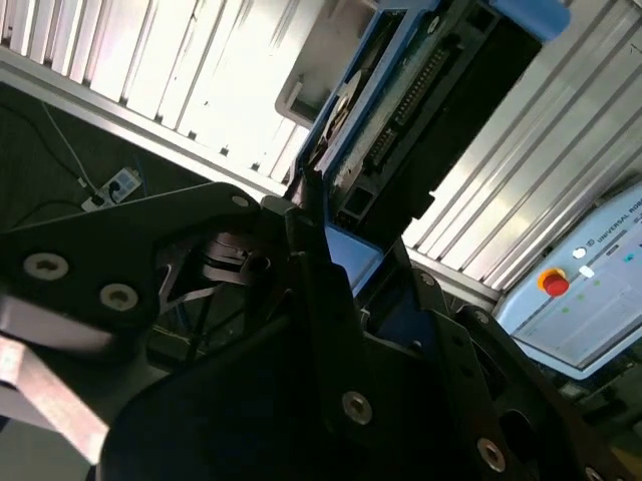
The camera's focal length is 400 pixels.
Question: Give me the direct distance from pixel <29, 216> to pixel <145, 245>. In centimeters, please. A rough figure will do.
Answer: Approx. 166cm

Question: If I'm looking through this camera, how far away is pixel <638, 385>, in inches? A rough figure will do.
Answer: Approx. 67in

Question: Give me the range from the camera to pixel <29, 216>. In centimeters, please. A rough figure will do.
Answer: Approx. 140cm

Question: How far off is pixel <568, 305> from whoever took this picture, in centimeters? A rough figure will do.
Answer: Approx. 56cm

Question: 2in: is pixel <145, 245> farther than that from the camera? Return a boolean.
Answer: True

